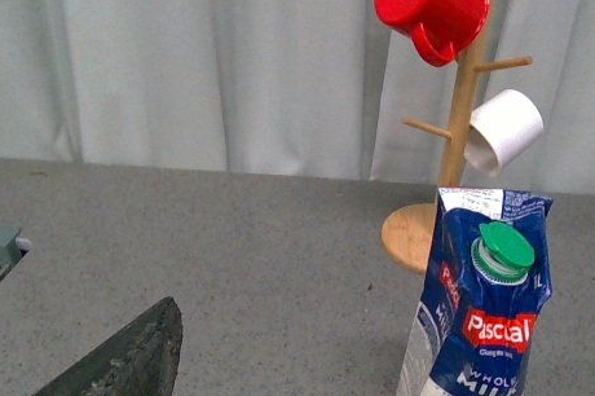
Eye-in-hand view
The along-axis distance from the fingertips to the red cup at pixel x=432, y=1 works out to 347mm.
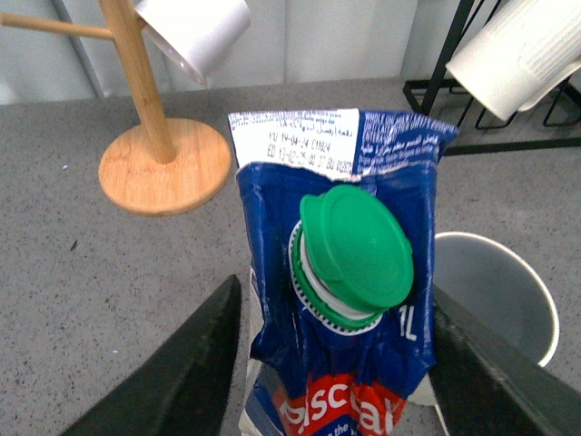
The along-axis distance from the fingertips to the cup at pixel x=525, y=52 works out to 253mm.
